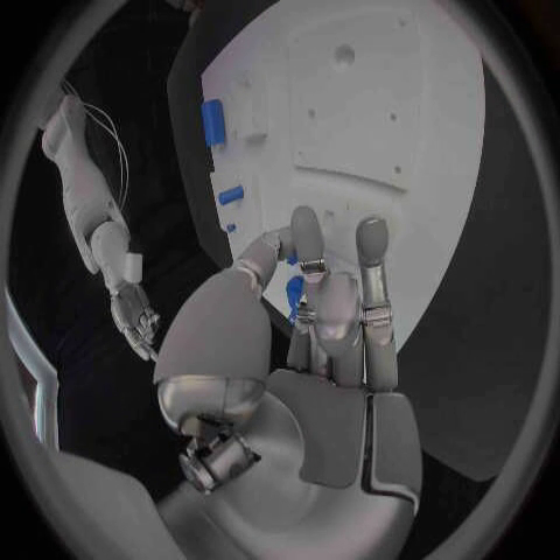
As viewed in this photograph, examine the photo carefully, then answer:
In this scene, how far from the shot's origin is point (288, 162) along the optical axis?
0.156 m

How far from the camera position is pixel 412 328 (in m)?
0.130

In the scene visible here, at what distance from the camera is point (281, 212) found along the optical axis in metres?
0.198

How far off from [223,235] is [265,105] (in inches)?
12.21

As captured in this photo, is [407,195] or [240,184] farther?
[240,184]

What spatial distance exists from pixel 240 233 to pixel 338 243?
0.193 m

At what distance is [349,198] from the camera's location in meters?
0.122

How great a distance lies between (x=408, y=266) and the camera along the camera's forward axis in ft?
0.368

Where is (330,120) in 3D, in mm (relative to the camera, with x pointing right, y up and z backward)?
(39, 102, -99)

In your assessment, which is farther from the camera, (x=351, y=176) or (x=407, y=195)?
(x=351, y=176)

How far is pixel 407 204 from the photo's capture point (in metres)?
0.094

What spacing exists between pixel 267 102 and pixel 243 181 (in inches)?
3.83

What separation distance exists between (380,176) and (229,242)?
0.362 meters

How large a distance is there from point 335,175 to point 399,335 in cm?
15.1

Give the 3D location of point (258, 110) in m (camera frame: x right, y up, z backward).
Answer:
(-0.026, 0.150, -0.137)

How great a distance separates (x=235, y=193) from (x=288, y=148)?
9.7 cm

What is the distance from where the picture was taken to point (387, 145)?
8.0 centimetres

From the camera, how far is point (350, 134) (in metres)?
0.095

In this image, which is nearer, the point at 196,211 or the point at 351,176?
the point at 351,176

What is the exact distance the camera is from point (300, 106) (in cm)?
10.9

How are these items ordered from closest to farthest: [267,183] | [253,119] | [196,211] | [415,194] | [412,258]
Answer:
1. [415,194]
2. [412,258]
3. [253,119]
4. [267,183]
5. [196,211]

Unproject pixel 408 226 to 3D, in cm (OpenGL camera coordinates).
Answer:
(10.1, 3.4, -10.0)

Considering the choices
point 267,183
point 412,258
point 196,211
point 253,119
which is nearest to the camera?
point 412,258
